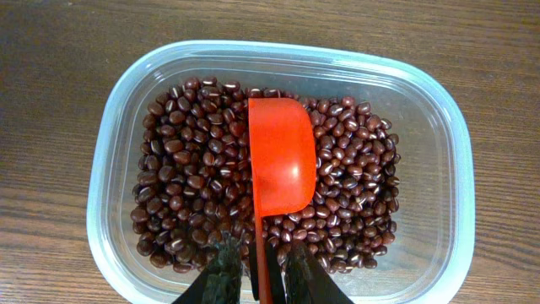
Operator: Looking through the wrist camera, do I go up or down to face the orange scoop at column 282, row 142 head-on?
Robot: up
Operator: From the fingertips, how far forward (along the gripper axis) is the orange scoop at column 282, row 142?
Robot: around 1.4 inches
